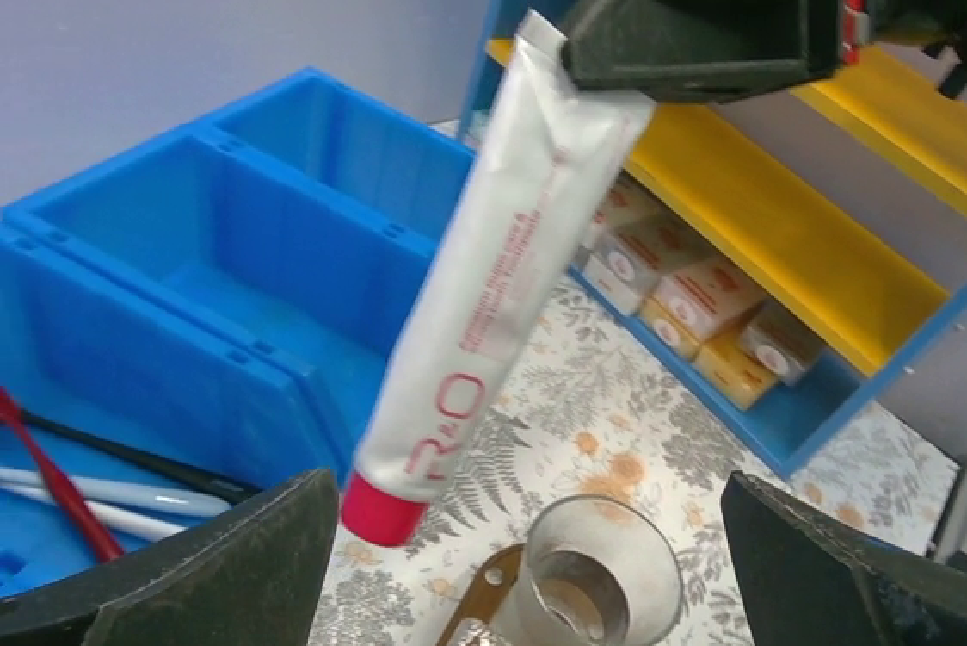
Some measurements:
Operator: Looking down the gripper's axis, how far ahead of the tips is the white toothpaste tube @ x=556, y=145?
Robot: Roughly 9.2cm ahead of the tips.
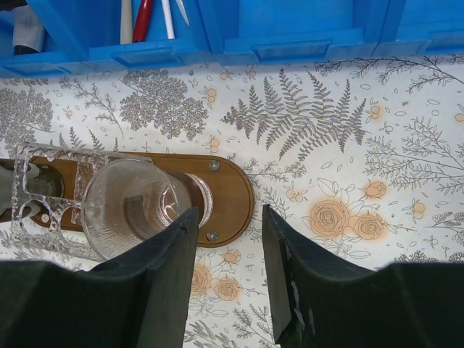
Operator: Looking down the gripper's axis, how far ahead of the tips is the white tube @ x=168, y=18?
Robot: Roughly 27.6cm ahead of the tips.
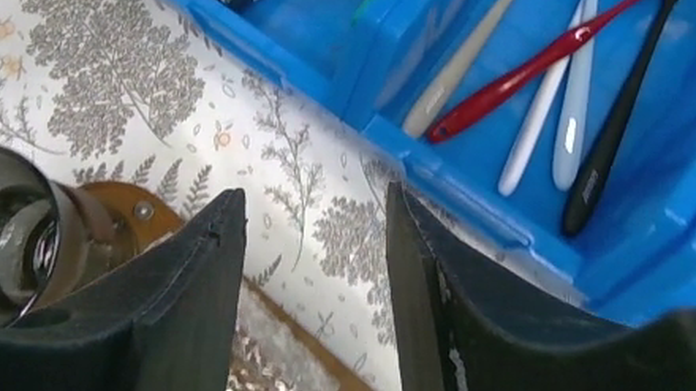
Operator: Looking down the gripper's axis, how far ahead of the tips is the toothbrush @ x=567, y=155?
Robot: Roughly 13.3cm ahead of the tips.
